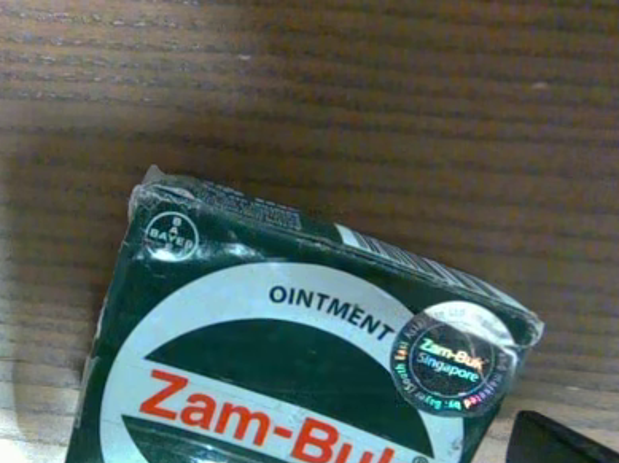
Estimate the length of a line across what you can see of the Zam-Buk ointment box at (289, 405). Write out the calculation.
Physical span ≈ 6.6 cm
Endpoints: (93, 350), (471, 457)
Span in pixels = sqrt((471 - 93)^2 + (457 - 350)^2) = 393 px
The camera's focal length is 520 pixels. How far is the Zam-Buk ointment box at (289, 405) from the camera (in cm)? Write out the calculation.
Distance from the camera = focal length * physical span / span in pixels = 520 * 6.6 / 393 = 8.7 cm
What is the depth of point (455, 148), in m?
0.093
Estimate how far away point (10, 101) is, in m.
0.094
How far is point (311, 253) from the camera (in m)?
0.081
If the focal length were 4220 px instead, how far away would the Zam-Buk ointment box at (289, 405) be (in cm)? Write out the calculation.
Distance from the camera = focal length * physical span / span in pixels = 4220 * 6.6 / 393 = 70.9 cm
